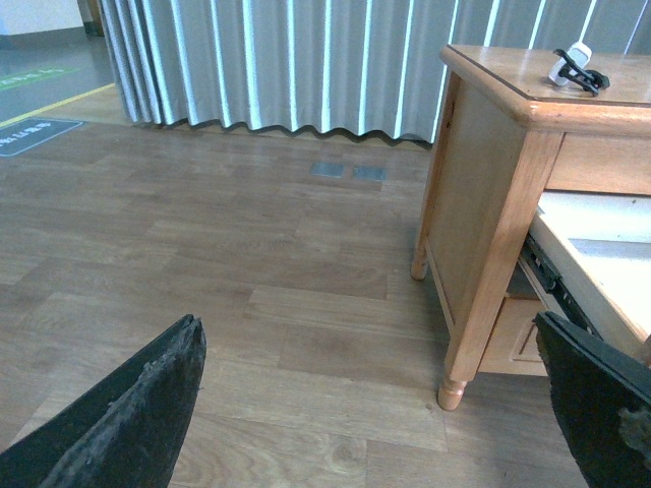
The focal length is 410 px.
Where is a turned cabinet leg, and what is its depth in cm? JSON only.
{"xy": [451, 392], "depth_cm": 65.4}
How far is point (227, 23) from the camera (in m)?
1.687
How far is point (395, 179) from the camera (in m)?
1.539
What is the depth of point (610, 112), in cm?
37.5
